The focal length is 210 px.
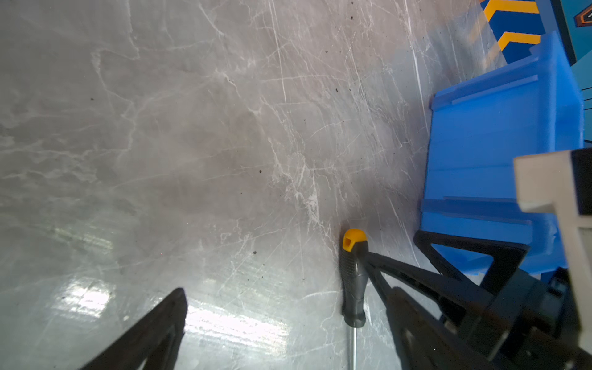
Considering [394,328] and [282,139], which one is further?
[282,139]

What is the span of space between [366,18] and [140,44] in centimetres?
23.2

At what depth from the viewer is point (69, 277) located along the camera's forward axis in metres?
0.116

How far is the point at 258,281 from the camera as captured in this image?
0.558 ft

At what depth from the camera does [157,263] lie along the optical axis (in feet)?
0.448

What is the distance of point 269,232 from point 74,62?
15.9 cm

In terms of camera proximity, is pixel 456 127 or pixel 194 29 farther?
pixel 456 127

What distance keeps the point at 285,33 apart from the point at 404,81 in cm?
17.7

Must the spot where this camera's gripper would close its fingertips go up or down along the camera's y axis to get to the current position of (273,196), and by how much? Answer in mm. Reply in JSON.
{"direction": "up", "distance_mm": 39}

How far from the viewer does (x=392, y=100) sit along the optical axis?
25.8 cm

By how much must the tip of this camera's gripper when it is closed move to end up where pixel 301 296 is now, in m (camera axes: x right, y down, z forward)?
(0.012, 0.048, 0.096)

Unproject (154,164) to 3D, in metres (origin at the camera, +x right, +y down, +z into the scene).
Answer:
(-0.088, -0.010, 0.137)

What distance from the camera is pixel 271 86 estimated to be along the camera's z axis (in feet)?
0.583

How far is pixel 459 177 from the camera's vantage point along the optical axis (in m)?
0.250

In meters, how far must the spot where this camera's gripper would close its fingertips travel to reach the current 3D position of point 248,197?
0.088

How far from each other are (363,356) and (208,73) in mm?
300

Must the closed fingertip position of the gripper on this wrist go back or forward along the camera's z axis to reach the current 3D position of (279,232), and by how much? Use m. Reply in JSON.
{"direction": "forward", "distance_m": 0.086}

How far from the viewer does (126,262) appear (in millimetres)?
129

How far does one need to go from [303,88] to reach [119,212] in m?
0.167

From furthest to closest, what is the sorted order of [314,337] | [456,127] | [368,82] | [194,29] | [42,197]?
[456,127] > [368,82] > [314,337] > [194,29] > [42,197]

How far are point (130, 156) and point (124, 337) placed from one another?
3.98 inches

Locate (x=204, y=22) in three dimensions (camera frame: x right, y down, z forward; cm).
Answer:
(-6.2, -10.9, 15.3)

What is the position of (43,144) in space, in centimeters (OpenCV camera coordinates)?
(-13.3, -1.8, 11.2)

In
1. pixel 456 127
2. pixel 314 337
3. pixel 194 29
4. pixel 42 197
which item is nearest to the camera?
pixel 42 197

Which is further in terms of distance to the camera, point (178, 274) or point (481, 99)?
point (481, 99)

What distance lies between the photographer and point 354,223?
0.731ft

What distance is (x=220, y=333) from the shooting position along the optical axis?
0.155 meters
